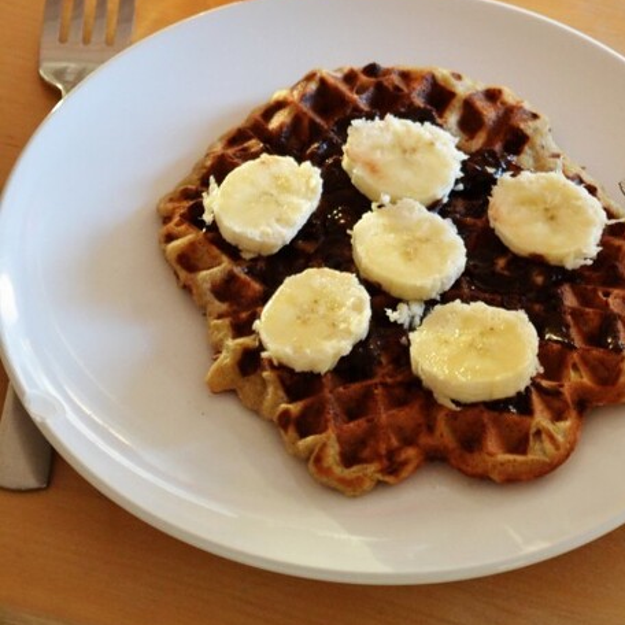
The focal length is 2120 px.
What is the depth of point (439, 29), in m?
0.612
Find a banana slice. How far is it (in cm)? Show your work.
Position in the image: (474, 352)
Edge pixels: (410, 354), (536, 351)
Apparent size = √((536 - 410)² + (354 - 351)²) = 126 px
Actual size ≈ 3.1 cm
Distance = focal length × actual size / apparent size = 2120 × 3.1 / 126 = 52.2 cm
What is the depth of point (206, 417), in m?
0.521
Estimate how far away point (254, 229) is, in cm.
54.4
